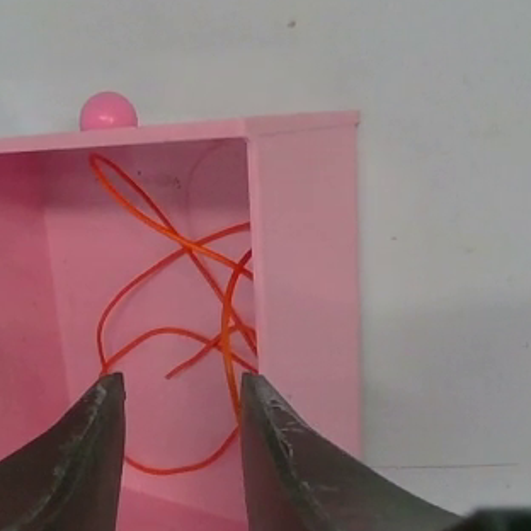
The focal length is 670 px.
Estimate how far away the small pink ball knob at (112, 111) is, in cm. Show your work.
Real span: about 1.8 cm
Opposite edges: (80, 111), (135, 111)
Apparent span = 135 - 80 = 55 px
Distance from the camera = focal length * real span / apparent span = 670 * 1.8 / 55 = 21.9 cm
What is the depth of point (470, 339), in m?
0.21
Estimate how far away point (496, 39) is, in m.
0.18
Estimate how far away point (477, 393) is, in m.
0.21
